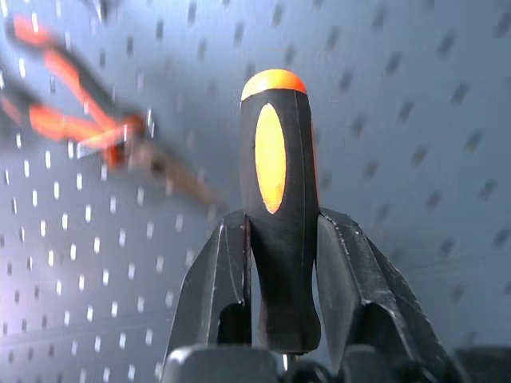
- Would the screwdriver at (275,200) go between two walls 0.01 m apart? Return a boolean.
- False
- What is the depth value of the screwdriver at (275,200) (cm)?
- ~9.0 cm.
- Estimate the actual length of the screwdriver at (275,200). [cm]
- ~8.8 cm.
